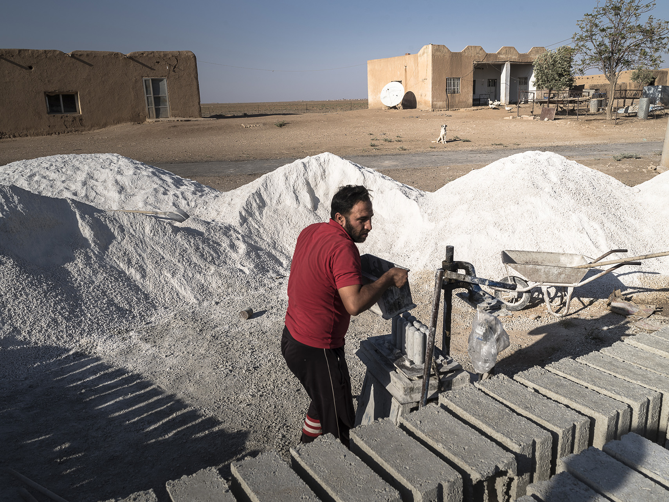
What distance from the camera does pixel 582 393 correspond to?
208 cm

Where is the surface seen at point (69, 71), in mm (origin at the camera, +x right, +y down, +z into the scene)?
(-10887, -7369, 19889)

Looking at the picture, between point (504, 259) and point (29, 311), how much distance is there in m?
4.99

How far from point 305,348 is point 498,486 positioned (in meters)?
1.14

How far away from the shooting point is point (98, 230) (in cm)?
600

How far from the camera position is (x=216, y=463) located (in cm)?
313

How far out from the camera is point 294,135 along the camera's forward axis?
20.5 m

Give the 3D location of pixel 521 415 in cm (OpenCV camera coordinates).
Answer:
(80, 71, 201)

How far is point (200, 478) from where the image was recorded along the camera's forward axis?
1684mm

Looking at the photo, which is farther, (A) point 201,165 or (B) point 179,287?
(A) point 201,165

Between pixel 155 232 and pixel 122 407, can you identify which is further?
pixel 155 232

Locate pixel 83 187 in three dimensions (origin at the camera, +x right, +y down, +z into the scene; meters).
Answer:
(-4.15, -1.05, 8.00)

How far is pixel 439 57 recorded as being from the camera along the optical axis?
2637 centimetres

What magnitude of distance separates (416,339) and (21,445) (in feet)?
9.26

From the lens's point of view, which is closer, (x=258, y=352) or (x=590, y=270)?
(x=258, y=352)

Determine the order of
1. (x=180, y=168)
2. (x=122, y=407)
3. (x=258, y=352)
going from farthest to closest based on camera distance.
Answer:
1. (x=180, y=168)
2. (x=258, y=352)
3. (x=122, y=407)

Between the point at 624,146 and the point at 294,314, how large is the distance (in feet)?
56.5

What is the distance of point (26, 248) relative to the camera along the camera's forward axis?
17.9ft

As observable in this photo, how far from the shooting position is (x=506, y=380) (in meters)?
2.23

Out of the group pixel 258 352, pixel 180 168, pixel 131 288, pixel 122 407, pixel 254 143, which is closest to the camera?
pixel 122 407

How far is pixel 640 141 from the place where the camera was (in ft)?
55.0

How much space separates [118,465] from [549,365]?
107 inches

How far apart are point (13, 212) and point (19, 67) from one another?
17.6 metres
